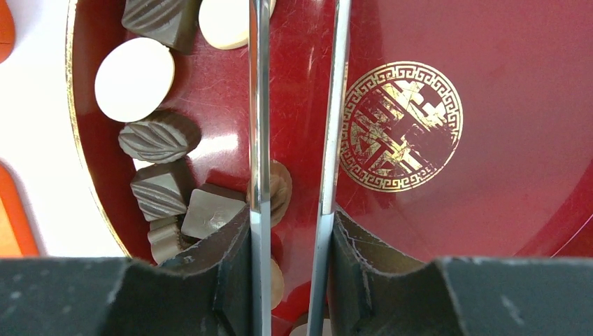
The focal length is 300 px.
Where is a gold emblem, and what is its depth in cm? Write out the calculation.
Location: (402, 127)
Edges: (396, 191), (408, 61)
Span in pixels = √((408 − 396)² + (191 − 61)²) = 131 px
Real span ≈ 6.9 cm
Depth = focal length × real span ÷ span in pixels = 300 × 6.9 ÷ 131 = 15.8 cm
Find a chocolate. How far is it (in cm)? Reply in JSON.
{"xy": [161, 20], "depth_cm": 12.3}
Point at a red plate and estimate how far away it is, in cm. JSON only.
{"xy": [466, 182], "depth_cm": 17.2}
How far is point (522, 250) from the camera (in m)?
0.19
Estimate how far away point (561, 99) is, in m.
0.16
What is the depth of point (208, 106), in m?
0.15
